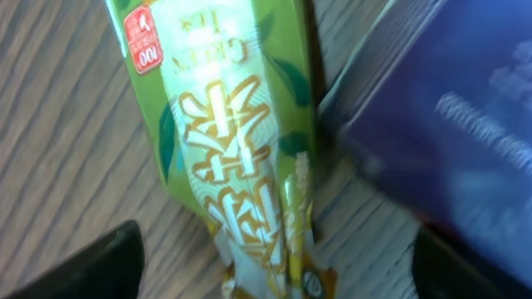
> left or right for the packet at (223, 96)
Looks like left.
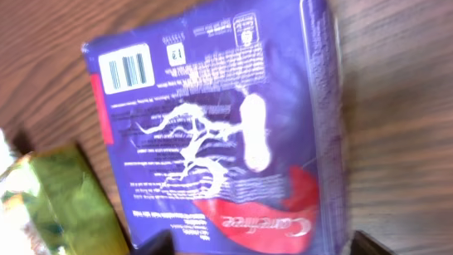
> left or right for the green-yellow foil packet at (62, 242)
Looks like left.
